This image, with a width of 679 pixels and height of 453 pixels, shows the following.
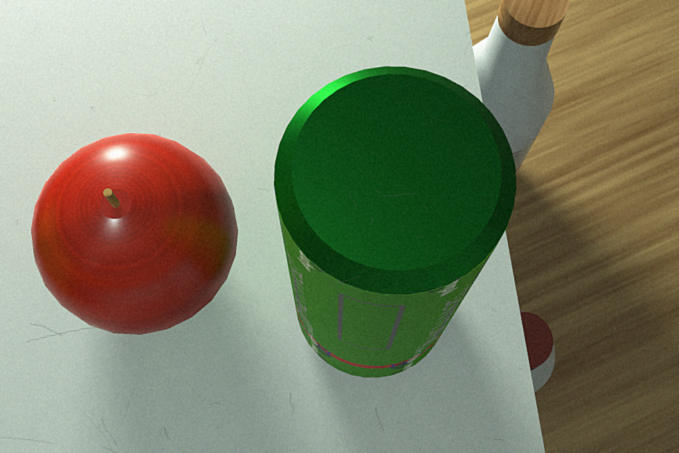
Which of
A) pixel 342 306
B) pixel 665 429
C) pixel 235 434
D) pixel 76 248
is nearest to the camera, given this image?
pixel 342 306

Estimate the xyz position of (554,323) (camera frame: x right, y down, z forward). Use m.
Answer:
(0.144, 0.065, 0.600)

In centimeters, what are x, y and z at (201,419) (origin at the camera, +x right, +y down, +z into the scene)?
(-4.7, 6.6, 30.8)

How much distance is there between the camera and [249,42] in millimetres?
351

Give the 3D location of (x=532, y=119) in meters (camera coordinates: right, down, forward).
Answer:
(0.104, -0.058, 0.484)

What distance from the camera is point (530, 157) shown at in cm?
63.6

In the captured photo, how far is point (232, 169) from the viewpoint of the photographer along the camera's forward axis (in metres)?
0.335

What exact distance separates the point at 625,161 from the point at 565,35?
0.106m

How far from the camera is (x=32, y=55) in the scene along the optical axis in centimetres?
34.9

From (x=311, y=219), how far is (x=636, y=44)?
542 mm

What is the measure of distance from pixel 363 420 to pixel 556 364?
0.316m

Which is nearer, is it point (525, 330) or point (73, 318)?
point (73, 318)

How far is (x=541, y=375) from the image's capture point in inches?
19.31

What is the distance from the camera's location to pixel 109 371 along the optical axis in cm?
31.2

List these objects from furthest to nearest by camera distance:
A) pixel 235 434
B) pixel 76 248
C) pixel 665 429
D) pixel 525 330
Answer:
pixel 665 429 > pixel 525 330 > pixel 235 434 > pixel 76 248

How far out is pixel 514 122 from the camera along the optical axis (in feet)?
1.576

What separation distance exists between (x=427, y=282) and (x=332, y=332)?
0.067 m

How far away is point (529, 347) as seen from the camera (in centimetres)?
46.6

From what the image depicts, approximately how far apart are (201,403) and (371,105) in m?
0.153

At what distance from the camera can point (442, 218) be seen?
0.620ft

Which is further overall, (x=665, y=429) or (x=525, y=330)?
(x=665, y=429)

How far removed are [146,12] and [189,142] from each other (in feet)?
0.193
